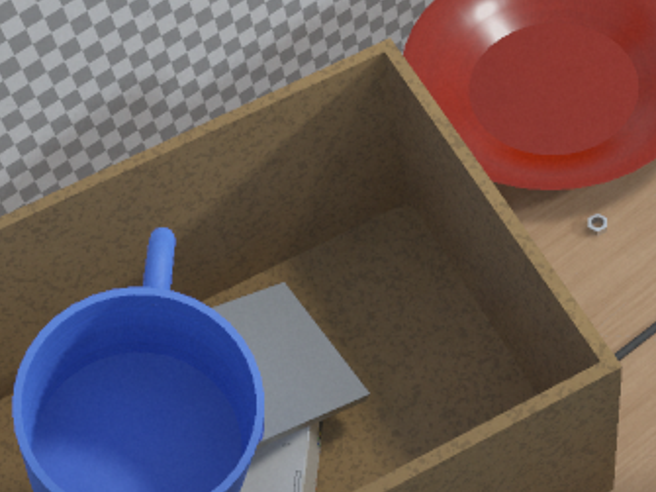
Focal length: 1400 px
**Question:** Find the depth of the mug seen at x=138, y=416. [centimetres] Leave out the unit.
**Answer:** 59.0

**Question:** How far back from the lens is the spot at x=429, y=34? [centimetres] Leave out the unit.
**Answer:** 78.3

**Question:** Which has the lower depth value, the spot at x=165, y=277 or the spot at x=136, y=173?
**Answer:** spot at x=165, y=277

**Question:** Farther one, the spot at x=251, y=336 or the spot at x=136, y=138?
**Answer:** spot at x=136, y=138

